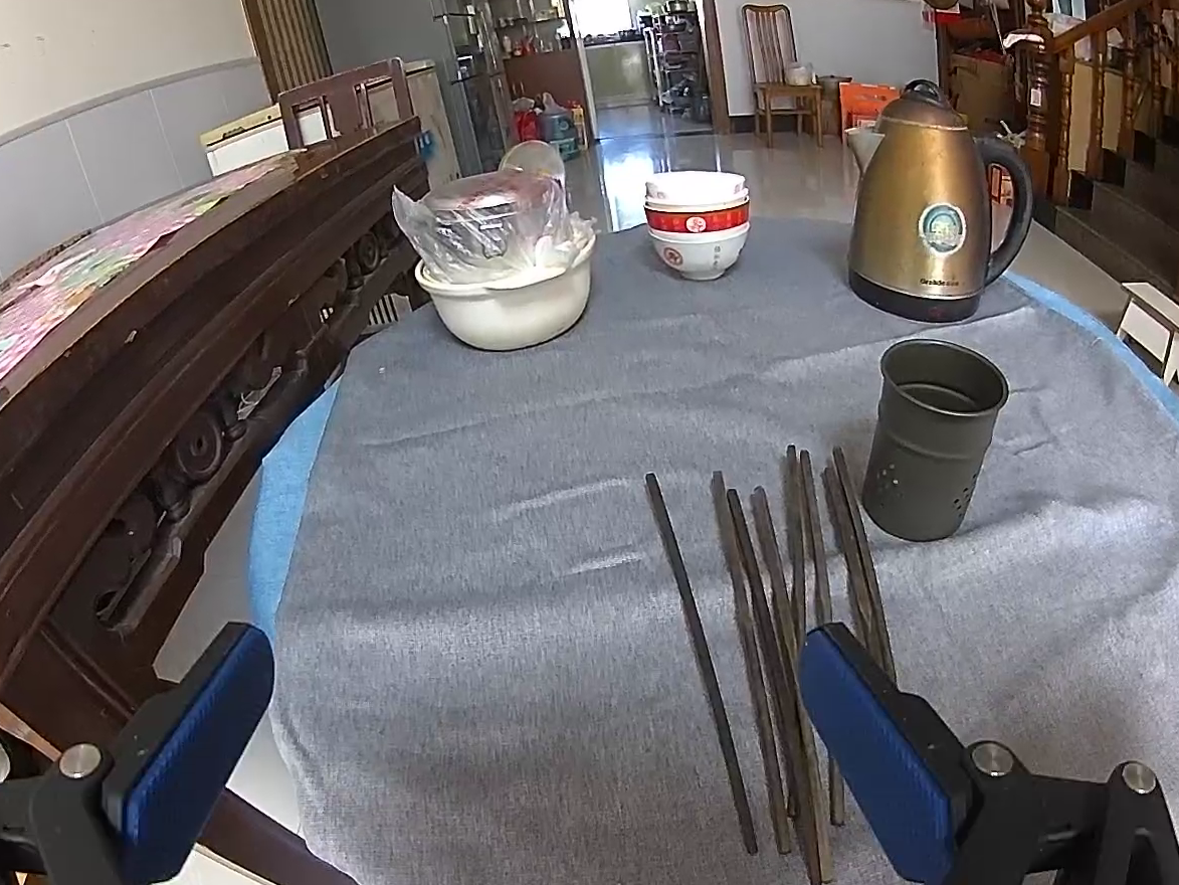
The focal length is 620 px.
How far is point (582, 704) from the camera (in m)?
0.299
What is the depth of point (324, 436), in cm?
53.2
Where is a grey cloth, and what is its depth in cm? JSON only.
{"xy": [492, 716], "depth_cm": 30.1}
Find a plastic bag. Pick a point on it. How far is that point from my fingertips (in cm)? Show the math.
Where the fingertips would meet: at (531, 613), depth: about 13.1 cm
Plastic bag: at (492, 225), depth: about 52.4 cm
Ahead = object depth - fingertip depth = 52.4 - 13.1 = 39.3 cm
Right of the fingertips: about -3.6 cm
Down from the fingertips: about -23.6 cm
Total distance = sqrt(ahead^2 + right^2 + down^2) = sqrt(39.3^2 + (-3.6)^2 + (-23.6)^2) = 46.0 cm
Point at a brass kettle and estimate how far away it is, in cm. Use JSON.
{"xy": [922, 257], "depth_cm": 48.9}
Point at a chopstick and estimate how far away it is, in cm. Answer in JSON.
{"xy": [653, 489], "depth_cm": 41.3}
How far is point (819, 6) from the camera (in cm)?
333.0
